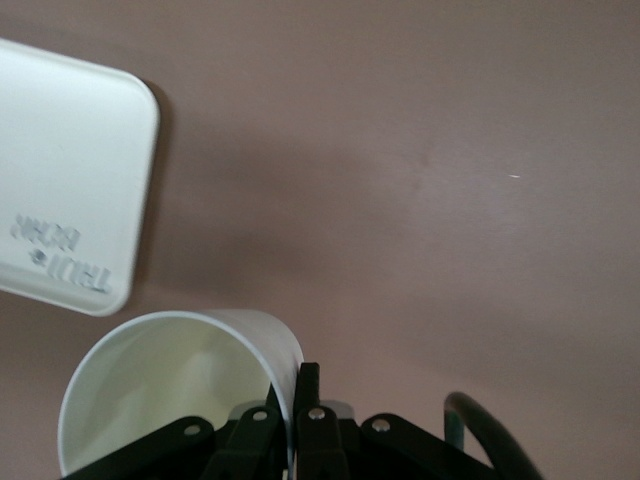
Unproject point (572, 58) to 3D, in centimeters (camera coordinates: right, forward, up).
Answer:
(19.5, 29.8, 14.3)

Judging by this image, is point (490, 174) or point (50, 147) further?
point (50, 147)

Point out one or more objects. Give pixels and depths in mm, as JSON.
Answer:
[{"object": "tray", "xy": [59, 151], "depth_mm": 344}]

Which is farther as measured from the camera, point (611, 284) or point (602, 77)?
point (611, 284)

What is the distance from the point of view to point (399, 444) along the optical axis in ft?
0.33

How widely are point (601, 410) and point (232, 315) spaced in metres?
0.35

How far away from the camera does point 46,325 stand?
379mm

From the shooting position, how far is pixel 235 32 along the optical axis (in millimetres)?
316

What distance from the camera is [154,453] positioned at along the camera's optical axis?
0.323ft

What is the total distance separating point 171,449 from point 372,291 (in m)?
0.26

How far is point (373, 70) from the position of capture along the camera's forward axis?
0.31 metres

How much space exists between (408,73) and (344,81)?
0.170ft

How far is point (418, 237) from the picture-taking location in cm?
33.3

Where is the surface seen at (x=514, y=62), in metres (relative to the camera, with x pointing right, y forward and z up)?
(0.151, 0.302, 0.141)

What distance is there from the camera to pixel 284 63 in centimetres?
31.7

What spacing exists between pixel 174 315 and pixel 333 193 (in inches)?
8.25

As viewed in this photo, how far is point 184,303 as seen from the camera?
36.2 cm
